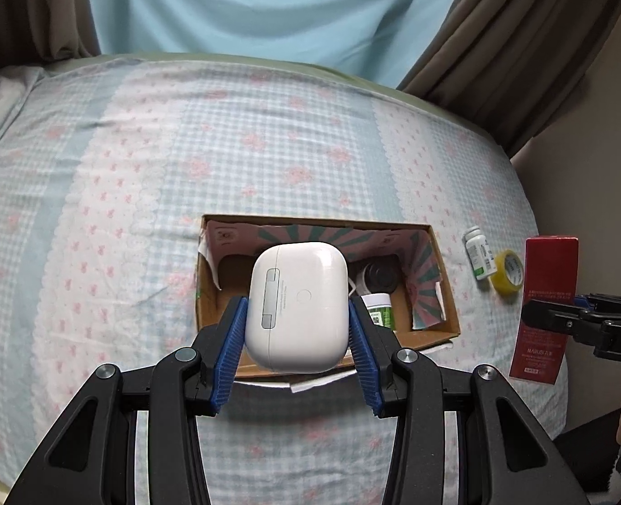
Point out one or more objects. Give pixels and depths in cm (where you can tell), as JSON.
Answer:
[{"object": "wall", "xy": [591, 160]}, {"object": "light blue drape", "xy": [275, 2], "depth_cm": 59.0}, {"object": "open cardboard box", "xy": [446, 300], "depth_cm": 35.1}, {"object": "white earbud case", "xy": [297, 306], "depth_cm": 10.3}]

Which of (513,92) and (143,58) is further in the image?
(513,92)

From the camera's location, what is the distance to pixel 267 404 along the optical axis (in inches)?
12.50

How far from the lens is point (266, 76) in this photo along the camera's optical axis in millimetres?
569

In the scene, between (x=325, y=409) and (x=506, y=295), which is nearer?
(x=325, y=409)

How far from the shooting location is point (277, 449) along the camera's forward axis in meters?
0.29

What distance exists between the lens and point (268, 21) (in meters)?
0.66

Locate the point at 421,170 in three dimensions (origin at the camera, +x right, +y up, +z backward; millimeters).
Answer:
(261, 188, -592)

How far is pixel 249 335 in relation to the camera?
0.10 metres

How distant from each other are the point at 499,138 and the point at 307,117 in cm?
85.2

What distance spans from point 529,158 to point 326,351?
1.19 m

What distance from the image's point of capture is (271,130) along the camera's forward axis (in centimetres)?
50.5

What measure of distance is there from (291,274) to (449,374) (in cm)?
6.9

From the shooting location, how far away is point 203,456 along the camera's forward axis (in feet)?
0.86

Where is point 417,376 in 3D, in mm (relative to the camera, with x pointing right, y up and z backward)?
(31, -36, -70)

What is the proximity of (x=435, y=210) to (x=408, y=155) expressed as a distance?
15.1 centimetres

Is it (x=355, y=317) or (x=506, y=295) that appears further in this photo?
(x=506, y=295)

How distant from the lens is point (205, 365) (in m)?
0.07
